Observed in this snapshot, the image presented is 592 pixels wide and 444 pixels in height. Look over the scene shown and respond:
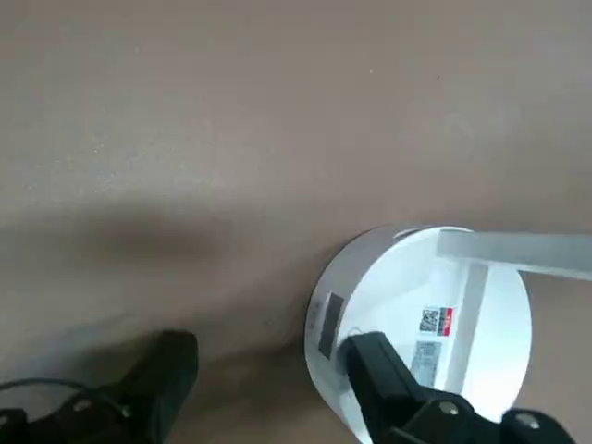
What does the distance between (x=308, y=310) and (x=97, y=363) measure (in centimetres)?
9.8

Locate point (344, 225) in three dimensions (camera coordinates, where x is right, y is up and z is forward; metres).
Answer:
(0.024, 0.000, 0.191)

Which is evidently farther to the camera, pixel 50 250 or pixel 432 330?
pixel 432 330

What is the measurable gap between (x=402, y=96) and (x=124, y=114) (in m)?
0.144

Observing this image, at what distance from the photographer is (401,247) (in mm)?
161

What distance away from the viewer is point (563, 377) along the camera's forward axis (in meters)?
0.254

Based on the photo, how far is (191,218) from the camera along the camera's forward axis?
0.539ft

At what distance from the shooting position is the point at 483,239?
0.475 ft

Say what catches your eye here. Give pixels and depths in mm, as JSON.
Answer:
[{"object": "small white foldable desk lamp", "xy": [431, 320], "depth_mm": 179}]

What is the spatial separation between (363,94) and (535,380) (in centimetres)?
22.5

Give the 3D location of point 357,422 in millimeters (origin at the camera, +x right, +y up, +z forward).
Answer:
(25, -85, 153)

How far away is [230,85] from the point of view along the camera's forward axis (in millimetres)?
168

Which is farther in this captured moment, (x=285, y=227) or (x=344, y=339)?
(x=285, y=227)

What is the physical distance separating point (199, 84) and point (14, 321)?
12.6 centimetres

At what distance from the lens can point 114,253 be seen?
154 mm

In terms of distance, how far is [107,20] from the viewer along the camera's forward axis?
0.493 ft

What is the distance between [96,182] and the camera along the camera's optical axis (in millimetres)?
151

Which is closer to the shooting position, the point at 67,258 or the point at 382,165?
the point at 67,258
